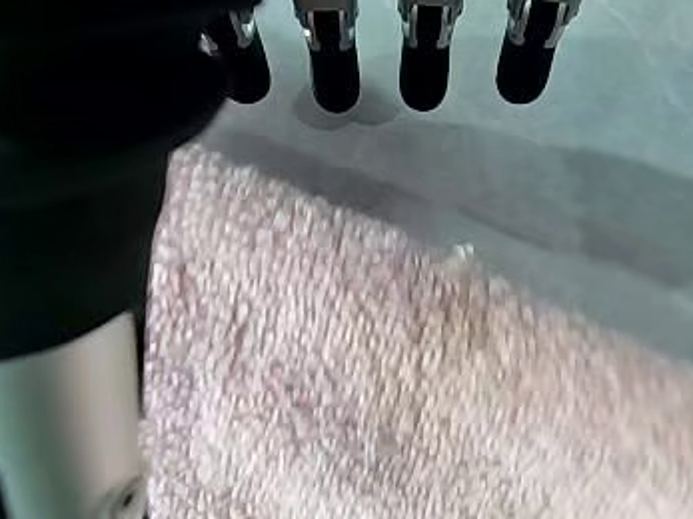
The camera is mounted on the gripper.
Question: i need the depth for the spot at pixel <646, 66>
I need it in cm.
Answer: 23.7

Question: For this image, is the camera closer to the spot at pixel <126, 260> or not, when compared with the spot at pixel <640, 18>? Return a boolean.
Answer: True

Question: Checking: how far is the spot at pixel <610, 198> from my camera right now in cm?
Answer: 25.1

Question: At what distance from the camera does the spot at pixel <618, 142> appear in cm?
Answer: 24.7

